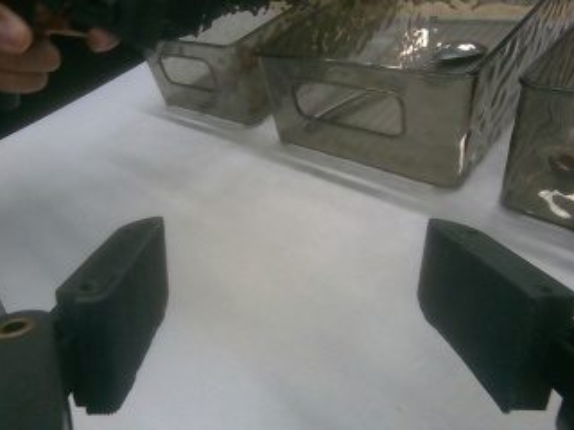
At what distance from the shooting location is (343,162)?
0.959ft

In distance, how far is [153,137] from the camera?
385mm

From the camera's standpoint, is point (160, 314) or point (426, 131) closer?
point (160, 314)

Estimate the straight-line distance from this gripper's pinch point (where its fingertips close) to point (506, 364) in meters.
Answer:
0.059

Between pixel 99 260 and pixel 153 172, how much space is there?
27.6 centimetres

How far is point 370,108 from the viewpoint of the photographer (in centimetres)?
33.5

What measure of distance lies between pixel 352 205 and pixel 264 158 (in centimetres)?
9.3

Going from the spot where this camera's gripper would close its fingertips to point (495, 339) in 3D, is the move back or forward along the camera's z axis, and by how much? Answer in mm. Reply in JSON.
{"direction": "back", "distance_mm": 37}

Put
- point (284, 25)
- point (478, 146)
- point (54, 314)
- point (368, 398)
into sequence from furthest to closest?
point (284, 25) > point (478, 146) > point (368, 398) > point (54, 314)

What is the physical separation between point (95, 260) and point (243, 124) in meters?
0.302

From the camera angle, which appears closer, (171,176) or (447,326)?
(447,326)

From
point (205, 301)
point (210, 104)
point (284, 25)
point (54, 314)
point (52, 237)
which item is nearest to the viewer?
point (54, 314)

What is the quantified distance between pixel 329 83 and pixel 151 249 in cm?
19.7

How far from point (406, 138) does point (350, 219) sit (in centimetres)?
5.9

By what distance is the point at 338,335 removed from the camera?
0.194m

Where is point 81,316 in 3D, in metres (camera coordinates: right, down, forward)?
(-0.035, 0.017, 0.064)

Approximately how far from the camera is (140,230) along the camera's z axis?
89mm

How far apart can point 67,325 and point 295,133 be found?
0.261m

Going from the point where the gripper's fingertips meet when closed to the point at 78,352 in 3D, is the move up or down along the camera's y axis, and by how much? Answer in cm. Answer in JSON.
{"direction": "down", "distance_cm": 1.8}

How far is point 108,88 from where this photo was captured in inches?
20.01

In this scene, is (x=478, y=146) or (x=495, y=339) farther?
(x=478, y=146)

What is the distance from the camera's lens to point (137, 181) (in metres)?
0.331

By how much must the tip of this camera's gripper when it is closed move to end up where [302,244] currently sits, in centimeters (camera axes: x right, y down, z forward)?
(0.9, 1.2, 13.0)

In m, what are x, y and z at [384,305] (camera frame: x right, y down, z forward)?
(0.049, 0.046, 0.202)

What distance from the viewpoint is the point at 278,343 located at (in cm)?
19.7

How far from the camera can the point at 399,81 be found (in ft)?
0.714

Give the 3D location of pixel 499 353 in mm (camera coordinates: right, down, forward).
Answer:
(39, 26, 75)
